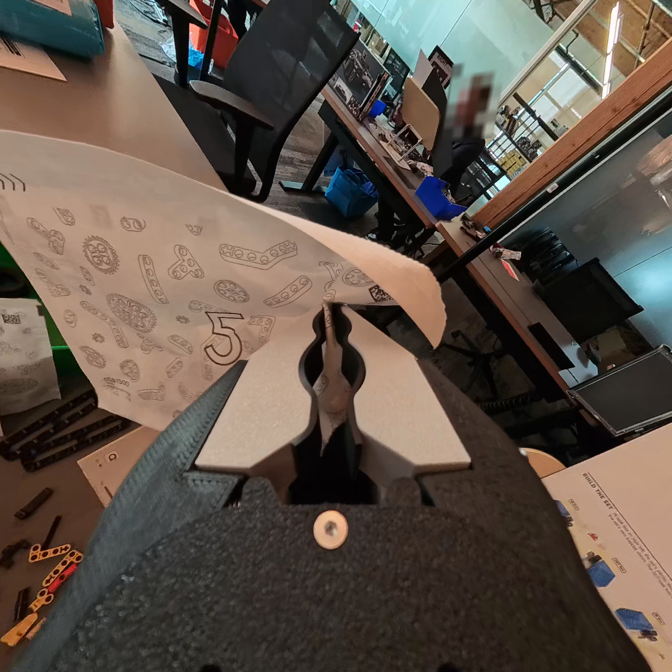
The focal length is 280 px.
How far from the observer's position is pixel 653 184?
2.44 m

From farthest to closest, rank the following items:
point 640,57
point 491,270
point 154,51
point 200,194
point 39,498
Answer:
point 640,57 → point 154,51 → point 491,270 → point 39,498 → point 200,194

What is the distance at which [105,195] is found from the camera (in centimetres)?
12.7

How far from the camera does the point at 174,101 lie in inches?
41.31

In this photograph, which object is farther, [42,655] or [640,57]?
[640,57]

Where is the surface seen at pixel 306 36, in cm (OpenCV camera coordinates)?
(-10.0, -100.9, 95.0)

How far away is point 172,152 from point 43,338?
2.127 ft

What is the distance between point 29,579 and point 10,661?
0.06 m

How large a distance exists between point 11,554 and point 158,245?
392 millimetres

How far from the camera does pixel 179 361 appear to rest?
6.64 inches

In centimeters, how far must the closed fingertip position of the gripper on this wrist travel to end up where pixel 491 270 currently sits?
167.6

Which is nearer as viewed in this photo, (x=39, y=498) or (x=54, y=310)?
(x=54, y=310)

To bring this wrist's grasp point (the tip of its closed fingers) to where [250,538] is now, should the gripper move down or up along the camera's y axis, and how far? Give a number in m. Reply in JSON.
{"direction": "down", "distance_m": 0.050}

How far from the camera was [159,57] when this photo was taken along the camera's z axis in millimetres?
2143

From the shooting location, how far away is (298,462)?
0.07 m

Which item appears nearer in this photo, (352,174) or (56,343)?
(56,343)

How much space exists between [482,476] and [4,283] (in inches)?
22.83

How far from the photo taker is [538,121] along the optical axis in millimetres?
2978

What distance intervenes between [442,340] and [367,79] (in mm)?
1859

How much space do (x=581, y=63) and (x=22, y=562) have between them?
4529mm

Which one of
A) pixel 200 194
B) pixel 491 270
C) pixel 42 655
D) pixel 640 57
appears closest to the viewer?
pixel 42 655

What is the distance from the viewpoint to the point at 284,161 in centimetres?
246.2

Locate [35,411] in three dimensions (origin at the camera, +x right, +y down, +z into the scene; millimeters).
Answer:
(-374, 93, 350)

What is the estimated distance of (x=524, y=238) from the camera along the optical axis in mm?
3085

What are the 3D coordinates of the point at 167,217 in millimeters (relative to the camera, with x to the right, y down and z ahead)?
(-76, -54, 127)

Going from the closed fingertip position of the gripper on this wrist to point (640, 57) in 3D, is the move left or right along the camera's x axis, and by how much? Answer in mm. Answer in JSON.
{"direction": "right", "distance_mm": 2680}

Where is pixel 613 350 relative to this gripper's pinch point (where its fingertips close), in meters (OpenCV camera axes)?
(2.887, 0.163, 2.785)
